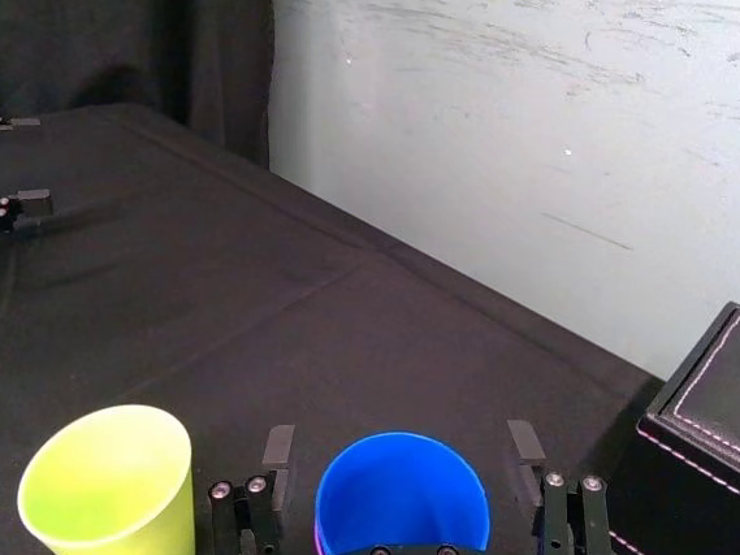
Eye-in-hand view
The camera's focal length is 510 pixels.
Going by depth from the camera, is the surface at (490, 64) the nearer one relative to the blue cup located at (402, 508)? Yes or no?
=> no
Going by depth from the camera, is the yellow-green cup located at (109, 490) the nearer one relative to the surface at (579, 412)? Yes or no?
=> yes
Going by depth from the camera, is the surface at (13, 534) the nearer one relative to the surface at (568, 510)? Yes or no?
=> no
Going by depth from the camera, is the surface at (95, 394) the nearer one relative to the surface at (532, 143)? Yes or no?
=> yes
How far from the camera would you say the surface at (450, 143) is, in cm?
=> roughly 74.9 cm
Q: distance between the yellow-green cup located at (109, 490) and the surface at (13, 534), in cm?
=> roughly 7.4 cm
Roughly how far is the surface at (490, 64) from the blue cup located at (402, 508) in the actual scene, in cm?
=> roughly 58.3 cm
